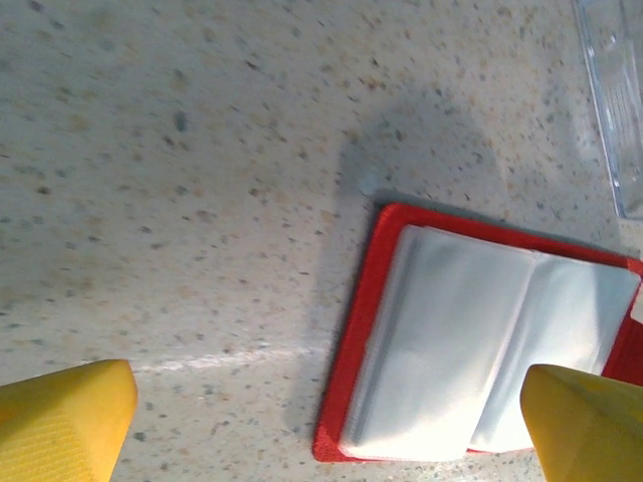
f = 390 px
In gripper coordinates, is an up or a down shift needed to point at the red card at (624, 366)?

down

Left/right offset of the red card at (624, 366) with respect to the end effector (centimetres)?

15.5 right

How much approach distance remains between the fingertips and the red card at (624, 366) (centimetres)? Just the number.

8.5

